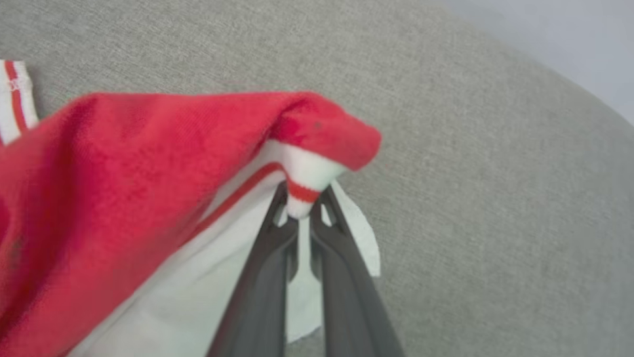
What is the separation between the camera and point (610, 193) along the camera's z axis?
0.769ft

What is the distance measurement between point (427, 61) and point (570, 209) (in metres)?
0.14

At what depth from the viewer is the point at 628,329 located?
212 mm

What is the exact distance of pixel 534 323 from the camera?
0.19 m

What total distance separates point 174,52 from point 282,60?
5.7 cm

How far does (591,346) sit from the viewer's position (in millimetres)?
200

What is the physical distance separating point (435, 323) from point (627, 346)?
0.491ft

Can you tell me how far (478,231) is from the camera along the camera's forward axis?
19.1cm

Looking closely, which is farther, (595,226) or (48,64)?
(595,226)

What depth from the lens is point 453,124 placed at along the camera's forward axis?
0.664 feet

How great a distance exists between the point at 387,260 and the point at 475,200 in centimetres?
6.9

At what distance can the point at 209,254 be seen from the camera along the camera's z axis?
12.8 cm

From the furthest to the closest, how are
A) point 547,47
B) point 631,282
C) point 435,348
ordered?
point 547,47, point 631,282, point 435,348

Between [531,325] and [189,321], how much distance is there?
18.8 cm

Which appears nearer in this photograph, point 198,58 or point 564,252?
point 198,58

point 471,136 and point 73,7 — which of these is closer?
point 73,7

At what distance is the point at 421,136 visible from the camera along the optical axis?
19.3cm

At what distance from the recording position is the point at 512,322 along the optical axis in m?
0.19

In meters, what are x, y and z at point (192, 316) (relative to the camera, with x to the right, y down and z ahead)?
(-0.050, 0.056, 0.128)

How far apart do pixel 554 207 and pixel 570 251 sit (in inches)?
1.14

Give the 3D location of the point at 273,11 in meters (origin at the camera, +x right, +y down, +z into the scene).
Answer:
(-0.026, -0.099, 0.183)

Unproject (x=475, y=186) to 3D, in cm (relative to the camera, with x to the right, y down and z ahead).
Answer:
(9.5, 0.4, 19.7)

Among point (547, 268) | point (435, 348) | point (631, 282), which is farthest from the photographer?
point (631, 282)
